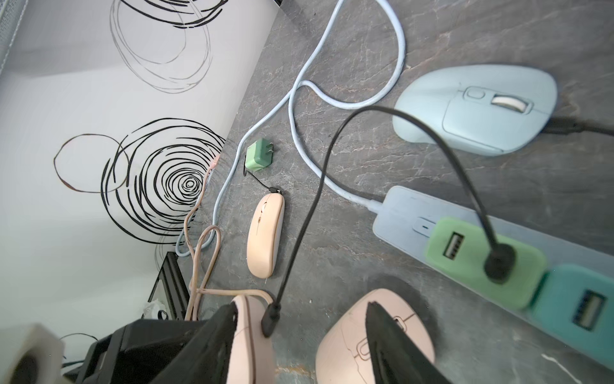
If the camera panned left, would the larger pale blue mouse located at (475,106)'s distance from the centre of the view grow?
yes
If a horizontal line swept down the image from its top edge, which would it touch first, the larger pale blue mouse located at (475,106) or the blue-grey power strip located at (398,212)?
the larger pale blue mouse
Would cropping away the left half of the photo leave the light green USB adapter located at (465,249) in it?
yes
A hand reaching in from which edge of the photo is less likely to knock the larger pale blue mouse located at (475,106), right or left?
left
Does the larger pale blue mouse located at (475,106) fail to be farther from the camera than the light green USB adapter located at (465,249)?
no
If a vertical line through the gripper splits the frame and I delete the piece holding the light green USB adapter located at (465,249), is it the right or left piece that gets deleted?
right
